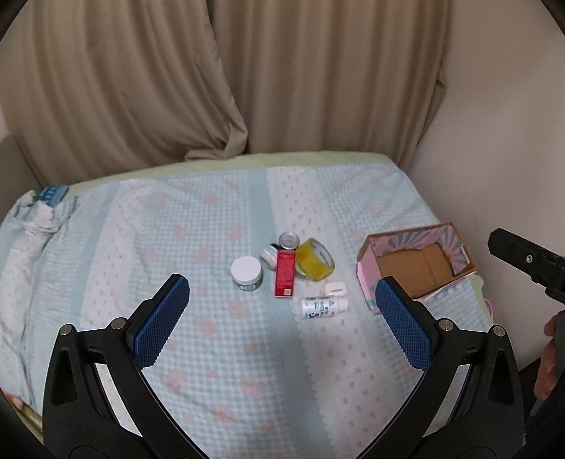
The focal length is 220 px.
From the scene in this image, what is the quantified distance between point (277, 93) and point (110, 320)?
90.4 centimetres

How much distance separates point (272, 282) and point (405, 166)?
894mm

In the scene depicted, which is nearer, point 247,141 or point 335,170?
point 335,170

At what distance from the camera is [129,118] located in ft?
2.126

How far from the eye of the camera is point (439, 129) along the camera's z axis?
28.55 inches

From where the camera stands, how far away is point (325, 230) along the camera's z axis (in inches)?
24.62

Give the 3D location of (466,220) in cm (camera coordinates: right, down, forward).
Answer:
(75.6, -2.1, 67.7)

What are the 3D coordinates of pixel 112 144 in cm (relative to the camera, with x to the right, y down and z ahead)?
(-70.3, -33.4, 66.2)

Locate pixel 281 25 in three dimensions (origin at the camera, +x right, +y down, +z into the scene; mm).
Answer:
(-5, -676, 502)

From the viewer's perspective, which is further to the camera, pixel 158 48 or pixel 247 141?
pixel 247 141

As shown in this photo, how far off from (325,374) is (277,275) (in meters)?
0.246

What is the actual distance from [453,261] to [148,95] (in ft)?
3.769

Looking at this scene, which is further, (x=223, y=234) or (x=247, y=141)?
(x=247, y=141)

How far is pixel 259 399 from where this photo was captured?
0.343 m

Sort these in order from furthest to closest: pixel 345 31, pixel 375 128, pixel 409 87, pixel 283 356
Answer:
pixel 375 128 > pixel 409 87 > pixel 345 31 > pixel 283 356

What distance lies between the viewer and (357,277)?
21.15 inches

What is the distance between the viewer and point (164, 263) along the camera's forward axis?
20.49 inches

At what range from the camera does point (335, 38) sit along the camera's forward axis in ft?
1.843

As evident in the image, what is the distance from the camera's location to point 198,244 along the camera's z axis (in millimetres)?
572

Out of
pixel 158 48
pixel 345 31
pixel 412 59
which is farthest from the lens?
pixel 412 59

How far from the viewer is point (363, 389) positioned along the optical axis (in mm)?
354

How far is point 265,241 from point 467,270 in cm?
58.9

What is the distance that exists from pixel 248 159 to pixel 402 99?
0.731 metres
